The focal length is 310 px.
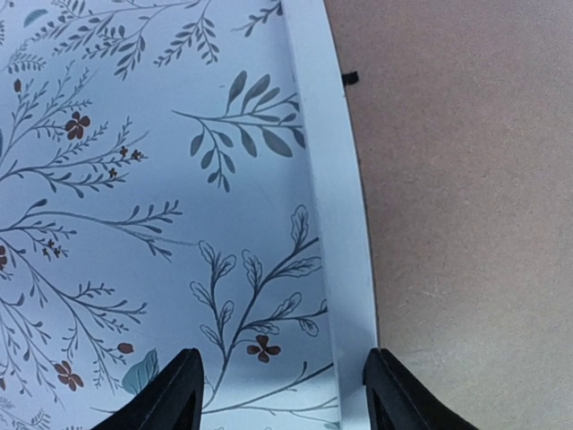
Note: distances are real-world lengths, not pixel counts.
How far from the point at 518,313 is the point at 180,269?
145mm

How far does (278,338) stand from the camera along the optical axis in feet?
0.365

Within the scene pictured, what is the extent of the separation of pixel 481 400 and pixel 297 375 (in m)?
0.087

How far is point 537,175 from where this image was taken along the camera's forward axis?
10.2 cm

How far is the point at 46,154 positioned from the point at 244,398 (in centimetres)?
14.5

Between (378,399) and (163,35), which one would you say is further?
(163,35)

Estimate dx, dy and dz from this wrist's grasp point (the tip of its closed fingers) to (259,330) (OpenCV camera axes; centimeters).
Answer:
(-1.0, -0.6, 1.8)

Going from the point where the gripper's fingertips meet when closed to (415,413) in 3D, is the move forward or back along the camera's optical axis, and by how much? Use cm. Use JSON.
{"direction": "back", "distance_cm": 3.8}

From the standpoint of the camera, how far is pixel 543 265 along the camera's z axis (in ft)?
0.330

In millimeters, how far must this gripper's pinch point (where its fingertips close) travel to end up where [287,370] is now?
21

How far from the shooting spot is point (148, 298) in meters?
0.113

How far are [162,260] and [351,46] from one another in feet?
0.367

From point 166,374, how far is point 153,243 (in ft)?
0.180

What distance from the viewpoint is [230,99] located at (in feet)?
0.366

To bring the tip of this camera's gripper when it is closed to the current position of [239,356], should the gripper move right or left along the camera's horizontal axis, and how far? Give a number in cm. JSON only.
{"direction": "left", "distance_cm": 1.8}

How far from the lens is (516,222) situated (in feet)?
0.335

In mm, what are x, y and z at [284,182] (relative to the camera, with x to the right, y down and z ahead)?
(0, -10, 111)

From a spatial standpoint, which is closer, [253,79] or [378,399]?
[378,399]

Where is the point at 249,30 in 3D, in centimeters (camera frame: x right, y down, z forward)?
(-1.4, -7.5, 11.1)

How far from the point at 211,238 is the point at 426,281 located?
83mm

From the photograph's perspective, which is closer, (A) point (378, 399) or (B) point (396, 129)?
(A) point (378, 399)

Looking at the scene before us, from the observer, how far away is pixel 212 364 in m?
0.112

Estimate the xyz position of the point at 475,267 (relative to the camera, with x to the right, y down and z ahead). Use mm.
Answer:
(76, 22, 103)

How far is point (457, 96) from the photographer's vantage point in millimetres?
104

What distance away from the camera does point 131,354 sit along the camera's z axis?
4.48 inches
